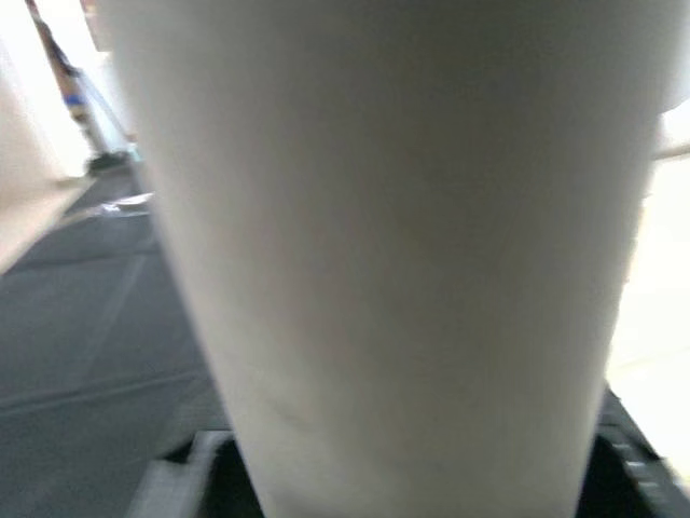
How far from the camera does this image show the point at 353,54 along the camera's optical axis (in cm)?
3.6

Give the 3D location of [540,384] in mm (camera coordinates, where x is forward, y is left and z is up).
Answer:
(53, -24, -16)

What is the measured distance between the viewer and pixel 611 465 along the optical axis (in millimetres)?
60

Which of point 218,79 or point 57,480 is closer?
point 218,79

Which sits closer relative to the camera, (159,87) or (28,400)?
(159,87)

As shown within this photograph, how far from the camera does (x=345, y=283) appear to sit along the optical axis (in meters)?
0.046

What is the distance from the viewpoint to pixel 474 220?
0.138 ft

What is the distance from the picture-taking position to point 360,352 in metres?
0.050

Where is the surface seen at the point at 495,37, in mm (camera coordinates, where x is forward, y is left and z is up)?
(35, -12, 18)

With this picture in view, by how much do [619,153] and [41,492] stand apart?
0.344 meters

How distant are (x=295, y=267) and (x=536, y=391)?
3.3cm

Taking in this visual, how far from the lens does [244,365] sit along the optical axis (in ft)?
0.185

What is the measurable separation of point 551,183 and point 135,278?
520mm

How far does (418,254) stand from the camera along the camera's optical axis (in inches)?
1.72

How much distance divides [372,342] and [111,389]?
0.356 metres

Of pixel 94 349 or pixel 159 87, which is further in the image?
pixel 94 349

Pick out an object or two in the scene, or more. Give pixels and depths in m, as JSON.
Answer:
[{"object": "leg", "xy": [388, 248], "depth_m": 0.044}]

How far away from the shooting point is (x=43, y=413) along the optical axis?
323 millimetres
